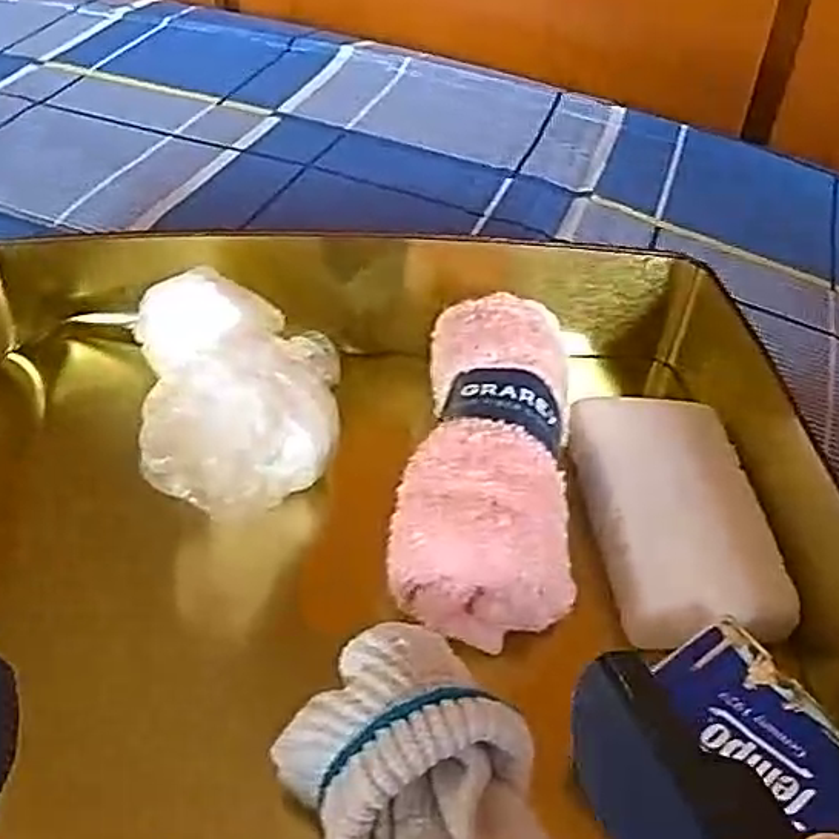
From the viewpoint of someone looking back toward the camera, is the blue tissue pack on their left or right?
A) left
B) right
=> A) left
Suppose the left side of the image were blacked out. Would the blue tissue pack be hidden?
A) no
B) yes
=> A) no
